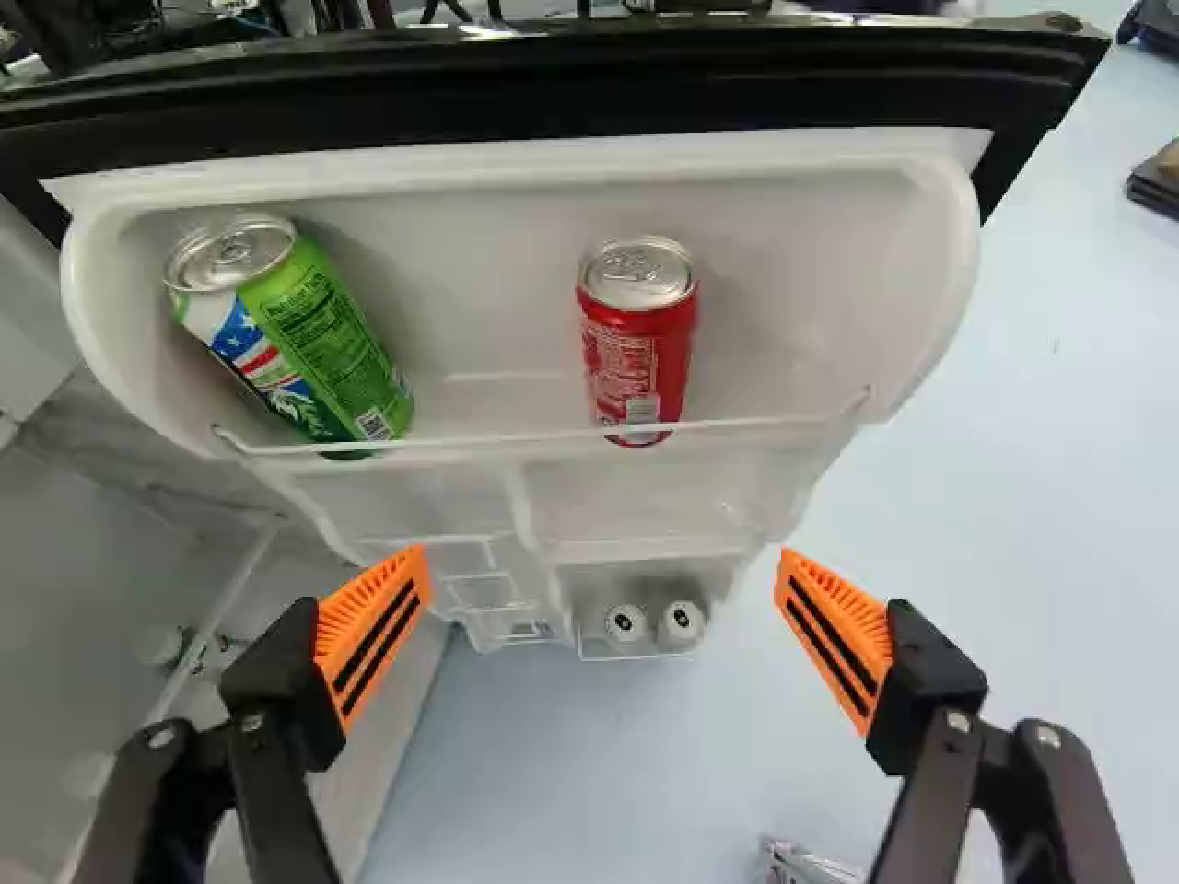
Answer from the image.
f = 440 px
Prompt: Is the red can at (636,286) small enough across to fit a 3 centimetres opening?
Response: no

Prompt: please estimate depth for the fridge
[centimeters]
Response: 18 centimetres

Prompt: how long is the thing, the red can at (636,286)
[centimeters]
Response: 9 centimetres

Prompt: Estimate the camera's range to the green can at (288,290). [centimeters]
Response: 18 centimetres

